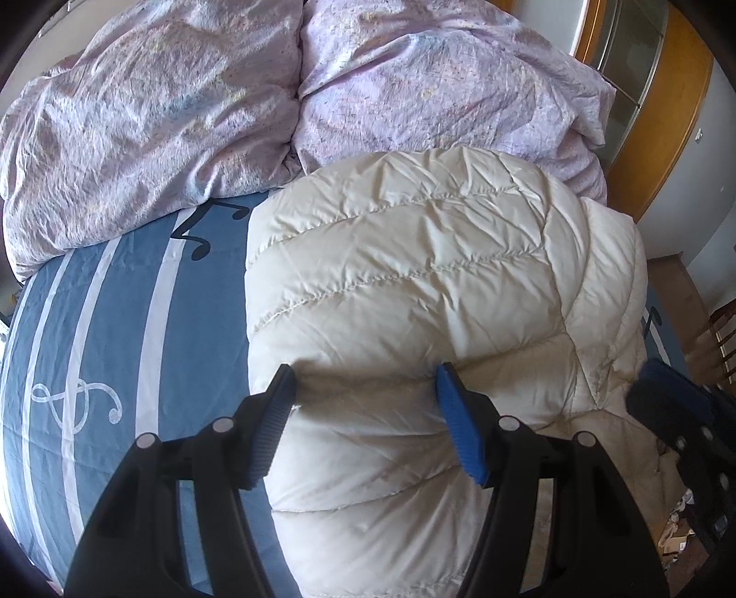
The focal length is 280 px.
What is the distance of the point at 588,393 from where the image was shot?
0.116 m

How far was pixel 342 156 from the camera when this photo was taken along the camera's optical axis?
315 mm

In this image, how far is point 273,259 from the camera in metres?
0.143

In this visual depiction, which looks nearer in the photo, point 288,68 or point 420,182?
point 420,182

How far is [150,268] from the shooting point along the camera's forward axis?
255 mm

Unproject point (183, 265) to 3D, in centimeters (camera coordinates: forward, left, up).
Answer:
(26.1, 20.1, 3.8)

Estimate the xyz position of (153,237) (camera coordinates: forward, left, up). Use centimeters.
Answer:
(28.2, 27.5, 8.1)

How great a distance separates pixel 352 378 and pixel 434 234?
0.077m

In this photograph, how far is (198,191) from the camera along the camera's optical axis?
29.1 centimetres

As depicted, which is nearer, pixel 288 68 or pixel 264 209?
pixel 264 209

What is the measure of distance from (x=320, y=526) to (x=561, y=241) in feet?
0.608

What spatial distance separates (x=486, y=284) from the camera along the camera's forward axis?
122 mm

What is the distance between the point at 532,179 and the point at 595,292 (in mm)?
80

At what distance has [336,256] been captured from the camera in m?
0.132

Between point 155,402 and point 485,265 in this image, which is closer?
point 485,265

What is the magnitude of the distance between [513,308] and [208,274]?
0.889 ft

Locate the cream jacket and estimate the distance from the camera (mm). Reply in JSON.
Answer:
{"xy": [414, 285], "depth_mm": 124}

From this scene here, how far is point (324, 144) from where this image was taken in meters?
0.305

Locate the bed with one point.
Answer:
(92,322)
